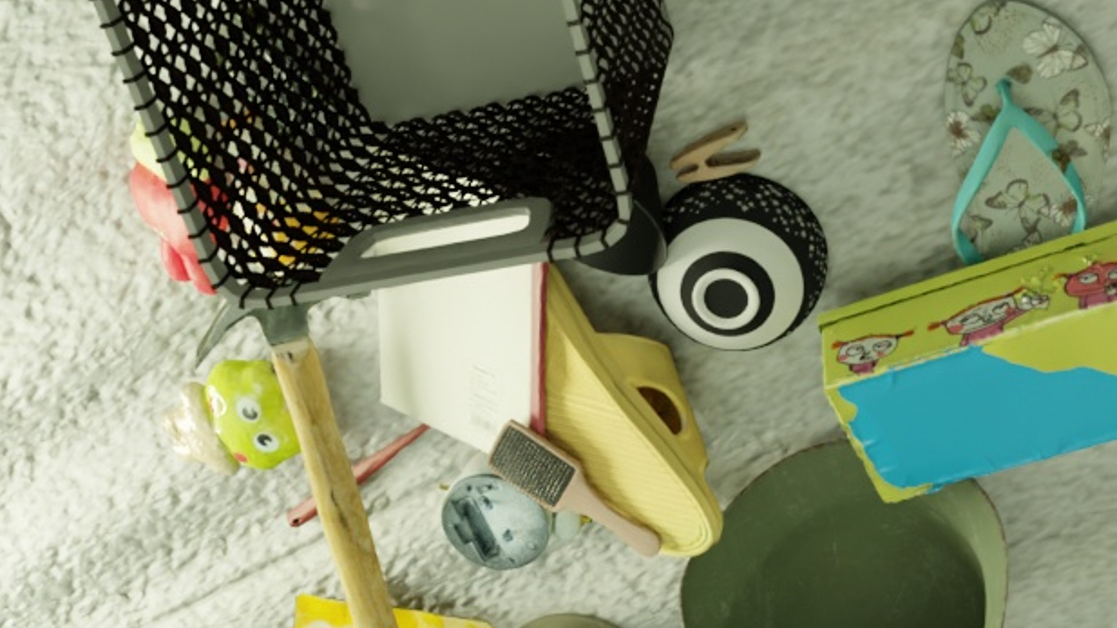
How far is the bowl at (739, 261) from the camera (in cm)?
108.3
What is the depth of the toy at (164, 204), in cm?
113.9
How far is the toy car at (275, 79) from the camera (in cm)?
109.2
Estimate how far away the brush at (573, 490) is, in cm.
112.8
